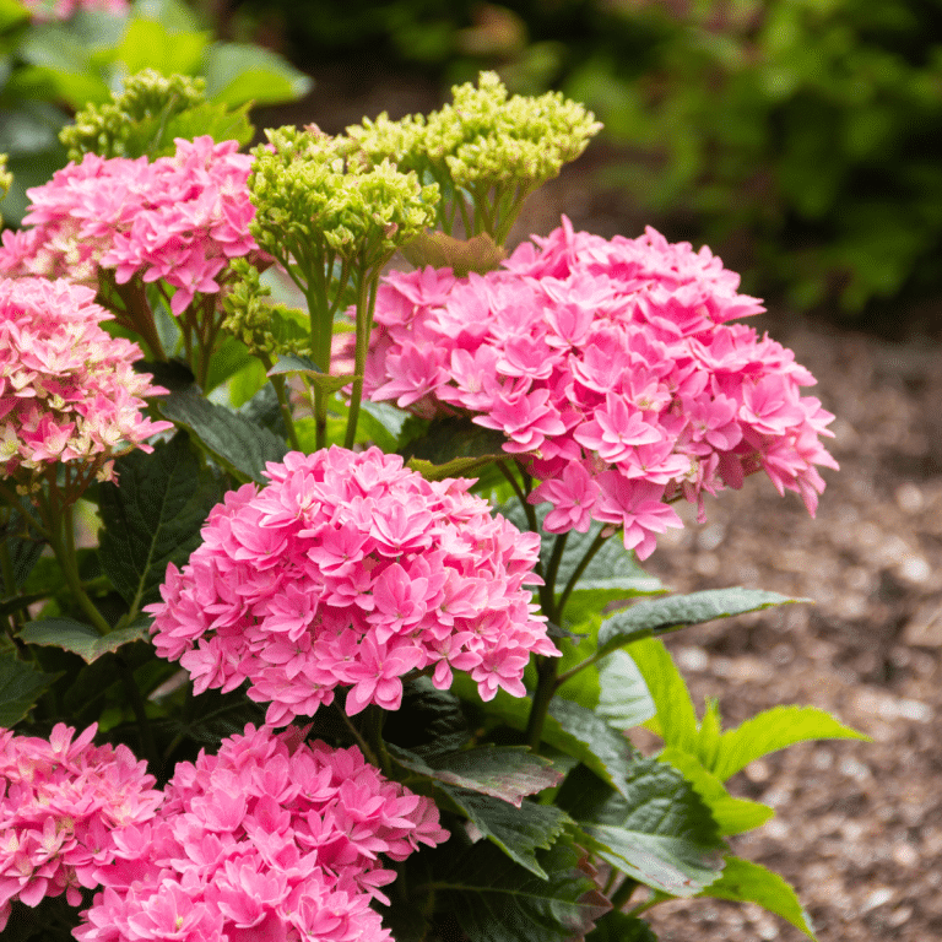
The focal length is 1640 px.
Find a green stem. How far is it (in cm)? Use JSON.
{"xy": [361, 346], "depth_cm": 53.0}
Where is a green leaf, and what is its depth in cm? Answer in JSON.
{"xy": [682, 612], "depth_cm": 56.5}
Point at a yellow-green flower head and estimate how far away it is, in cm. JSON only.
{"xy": [333, 199], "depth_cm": 50.0}
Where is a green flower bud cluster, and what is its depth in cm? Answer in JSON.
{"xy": [482, 149], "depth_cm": 54.5}
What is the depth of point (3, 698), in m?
0.53
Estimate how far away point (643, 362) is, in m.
0.52
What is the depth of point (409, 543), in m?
0.47
